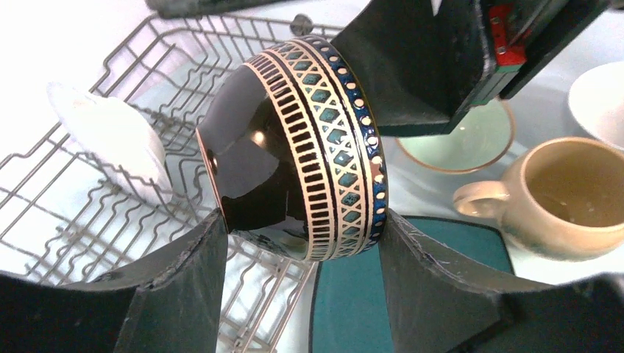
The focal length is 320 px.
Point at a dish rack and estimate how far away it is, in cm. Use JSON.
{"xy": [92, 228], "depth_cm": 44.1}
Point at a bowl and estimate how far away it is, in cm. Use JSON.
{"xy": [289, 139], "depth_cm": 10.9}
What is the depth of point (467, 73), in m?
0.107
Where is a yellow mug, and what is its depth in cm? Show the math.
Pixel: (553, 202)
Opposite edges: (538, 145), (538, 254)
Apparent size = 254 - 145 = 109 px
True size ~ 9.5 cm
Depth = focal length * true size / apparent size = 320 * 9.5 / 109 = 27.9 cm
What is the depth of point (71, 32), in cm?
45.9
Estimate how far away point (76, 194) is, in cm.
47.7
